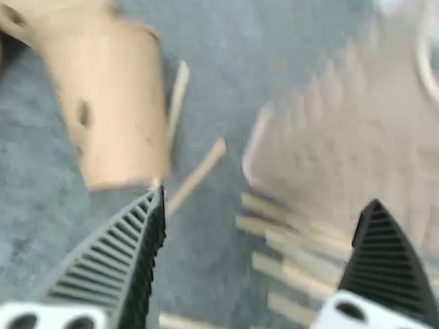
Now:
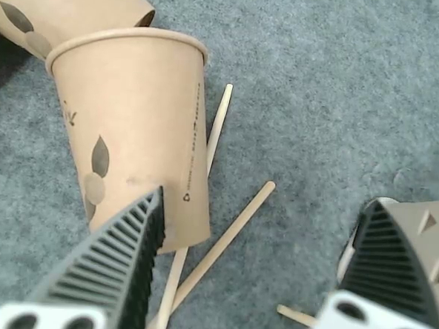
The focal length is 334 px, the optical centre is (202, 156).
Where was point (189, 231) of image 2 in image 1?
[154, 167]
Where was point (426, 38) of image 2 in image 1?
[349, 22]
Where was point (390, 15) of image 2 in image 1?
[317, 2]
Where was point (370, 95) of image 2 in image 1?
[301, 70]
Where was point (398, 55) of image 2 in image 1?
[325, 37]
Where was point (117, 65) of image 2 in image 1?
[94, 49]
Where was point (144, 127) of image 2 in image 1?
[116, 93]
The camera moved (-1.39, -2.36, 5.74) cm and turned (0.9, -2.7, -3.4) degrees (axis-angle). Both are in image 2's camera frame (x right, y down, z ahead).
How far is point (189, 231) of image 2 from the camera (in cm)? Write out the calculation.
Same point in image 1: (154, 167)
Lens distortion: small
Without the rotation = (154, 167) rotated by (-0.9, 2.7, 3.4) degrees = (169, 170)
Shift in y = 170 - 231 = -61 px
Pixels from centre = 170 - 156 = 14 px
Depth = (focal length * move down - pixels from centre * move ahead) / shift = (334 * (-2.36) - 14 * 5.74) / (-61) = (-788.24 - 80.36) / (-61) = -868.6 / (-61) = 14.2 cm
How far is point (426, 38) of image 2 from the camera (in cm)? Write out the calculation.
Same point in image 1: (349, 22)
Lens distortion: small
Without the rotation = (349, 22) rotated by (-0.9, 2.7, 3.4) degrees = (375, 35)
Shift in x = 375 - 426 = -51 px
Pixels from centre = 375 - 202 = 173 px
Depth = (focal length * move right - pixels from centre * move ahead) / shift = (334 * (-1.39) - 173 * 5.74) / (-51) = (-464.26 - 993.02) / (-51) = -1457.28 / (-51) = 28.6 cm
